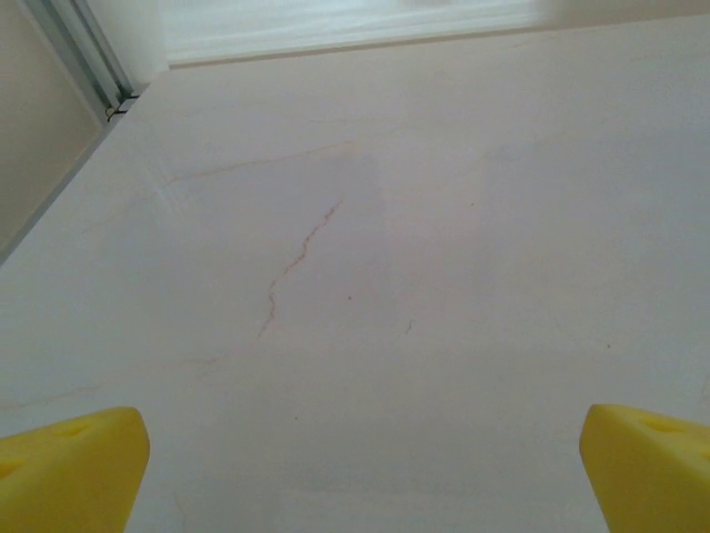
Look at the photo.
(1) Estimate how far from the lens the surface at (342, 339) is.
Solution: The surface at (342, 339) sits about 0.199 meters away.
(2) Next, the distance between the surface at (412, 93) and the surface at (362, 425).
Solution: Just about 0.262 meters.
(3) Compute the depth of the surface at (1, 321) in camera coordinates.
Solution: The depth is 0.237 meters.
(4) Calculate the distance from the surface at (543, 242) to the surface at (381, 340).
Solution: 0.098 meters
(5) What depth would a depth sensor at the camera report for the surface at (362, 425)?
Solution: About 0.171 meters.
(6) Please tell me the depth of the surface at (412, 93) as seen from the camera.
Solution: Depth: 0.339 meters.
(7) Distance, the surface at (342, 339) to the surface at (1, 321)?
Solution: roughly 0.192 meters
